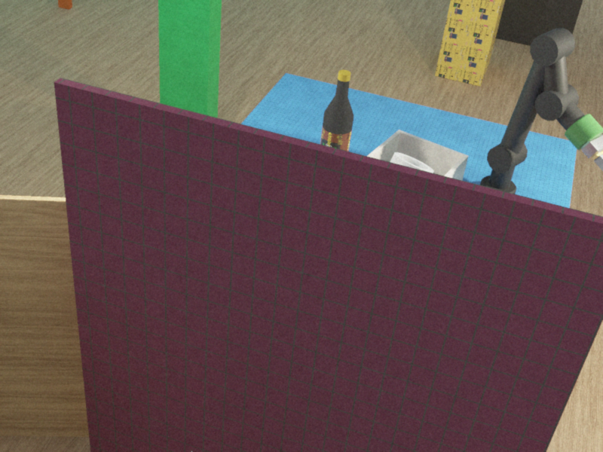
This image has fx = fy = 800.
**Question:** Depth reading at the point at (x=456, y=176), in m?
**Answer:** 2.01

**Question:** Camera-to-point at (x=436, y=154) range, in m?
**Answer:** 2.07

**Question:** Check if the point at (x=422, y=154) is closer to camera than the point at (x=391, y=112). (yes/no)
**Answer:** yes

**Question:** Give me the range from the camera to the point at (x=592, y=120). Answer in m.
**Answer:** 1.85

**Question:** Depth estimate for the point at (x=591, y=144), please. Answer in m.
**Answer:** 1.83

